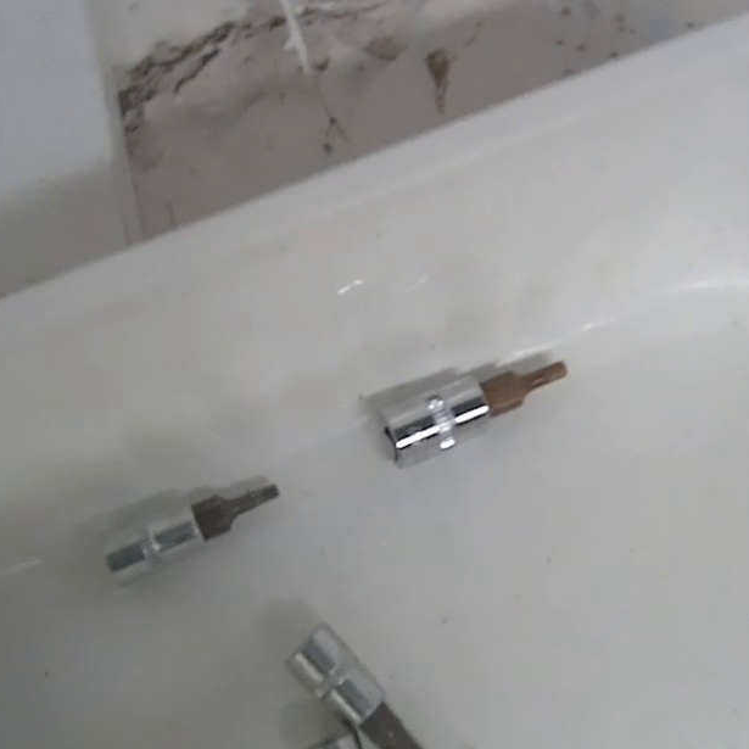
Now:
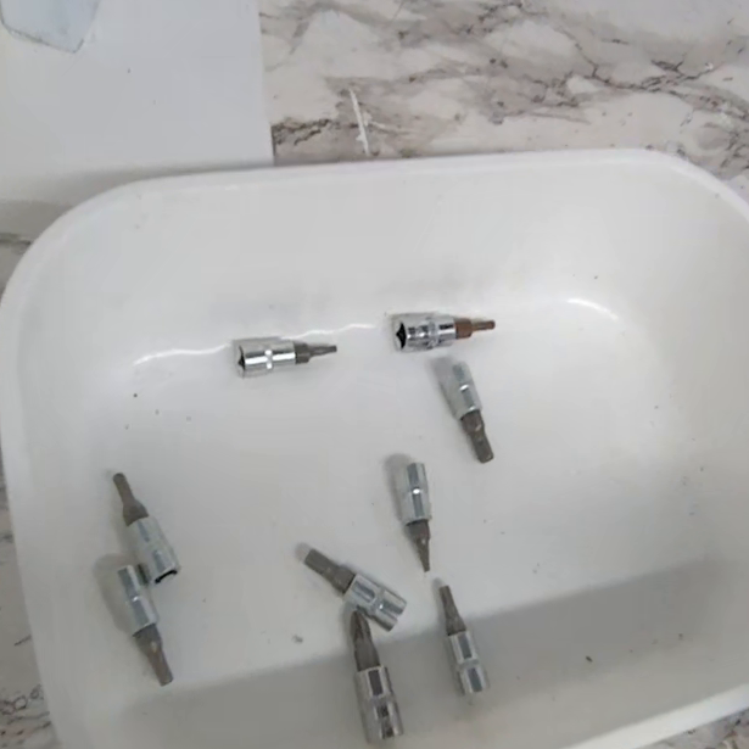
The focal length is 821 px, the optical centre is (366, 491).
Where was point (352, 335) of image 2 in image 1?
[305, 457]
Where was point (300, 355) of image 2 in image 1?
[209, 523]
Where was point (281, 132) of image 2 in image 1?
[150, 75]
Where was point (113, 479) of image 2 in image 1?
out of view
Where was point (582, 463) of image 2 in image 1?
out of view
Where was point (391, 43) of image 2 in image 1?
out of view
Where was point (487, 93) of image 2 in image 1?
out of view
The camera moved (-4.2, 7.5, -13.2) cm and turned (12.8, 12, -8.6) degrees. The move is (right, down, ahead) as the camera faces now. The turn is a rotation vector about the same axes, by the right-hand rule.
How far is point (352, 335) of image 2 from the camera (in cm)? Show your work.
Match in image 1: (305, 457)
Lens distortion: small, but non-square pixels can throw off triangulation
Estimated depth ≈ 28.9 cm
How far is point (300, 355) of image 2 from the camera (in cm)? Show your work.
Match in image 1: (209, 523)
Lens distortion: small, but non-square pixels can throw off triangulation
Estimated depth ≈ 27.7 cm
